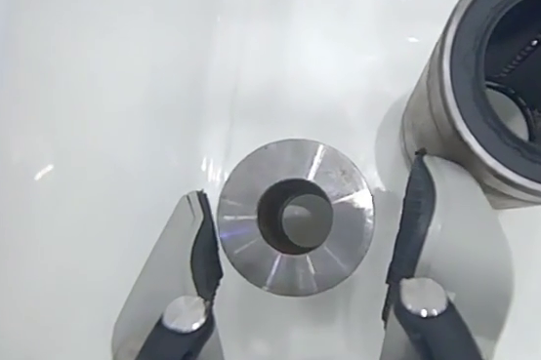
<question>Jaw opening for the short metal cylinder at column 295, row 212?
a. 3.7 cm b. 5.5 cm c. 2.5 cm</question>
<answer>a.</answer>
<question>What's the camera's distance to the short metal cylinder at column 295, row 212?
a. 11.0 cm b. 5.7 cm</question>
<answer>a.</answer>
